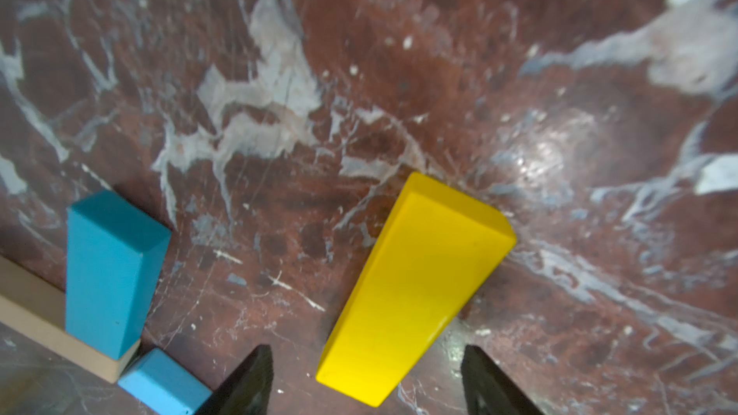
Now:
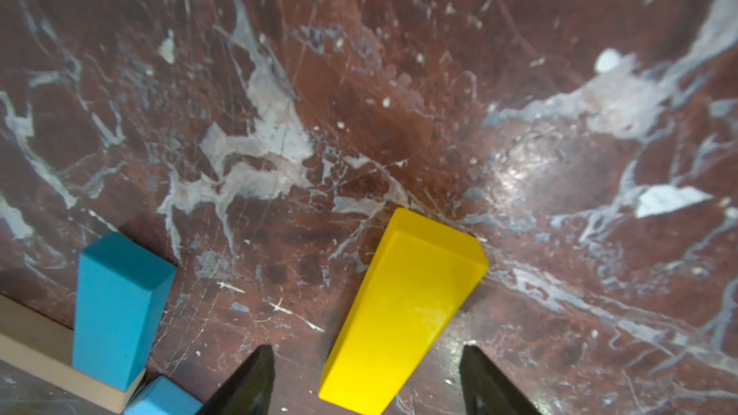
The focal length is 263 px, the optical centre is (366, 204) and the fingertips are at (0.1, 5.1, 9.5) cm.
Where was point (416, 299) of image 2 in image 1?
[427, 279]
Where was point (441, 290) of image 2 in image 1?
[459, 268]
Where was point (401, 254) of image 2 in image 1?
[414, 226]
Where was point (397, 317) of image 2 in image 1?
[406, 297]
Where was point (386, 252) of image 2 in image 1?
[397, 224]
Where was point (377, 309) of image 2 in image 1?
[383, 289]
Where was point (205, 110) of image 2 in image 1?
[203, 50]
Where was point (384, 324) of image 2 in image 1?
[389, 306]
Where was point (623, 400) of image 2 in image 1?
[652, 408]
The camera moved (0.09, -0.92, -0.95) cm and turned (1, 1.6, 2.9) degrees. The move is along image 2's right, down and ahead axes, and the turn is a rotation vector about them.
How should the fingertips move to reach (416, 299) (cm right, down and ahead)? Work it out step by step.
Match in image 1: (427, 279)
Lens distortion: small, but non-square pixels can throw off triangulation
Estimated depth ≈ 8.5 cm
Right of the camera ≈ 1.6 cm
Down from the camera ≈ 2.9 cm
From the fingertips = (right, down, depth) − fingertips = (1.6, 2.9, 8.5) − (0.1, 5.1, 9.5) = (1.5, -2.2, -1.0) cm
If I closed now, would that point be between the fingertips? no
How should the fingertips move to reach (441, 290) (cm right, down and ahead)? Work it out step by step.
Match in image 1: (459, 268)
Lens distortion: small
Corrected for the turn = (459, 268) rotated by (-1, -1.6, -2.9) degrees = (454, 268)
Shift in y = 268 − 290 = -22 px
Pixels from centre = 268 − 204 = 64 px
Depth = (focal length × move down − pixels from centre × move ahead) / shift = (263 × (-0.92) − 64 × (-0.95)) / (-22) = (-241.96 − (-60.8)) / (-22) = -181.16 / (-22) = 8.2 cm
Right of the camera ≈ 2.3 cm
Down from the camera ≈ 2.5 cm
From the fingertips = (right, down, depth) − fingertips = (2.3, 2.5, 8.2) − (0.1, 5.1, 9.5) = (2.2, -2.6, -1.3) cm
If I closed now, would that point be between the fingertips? no
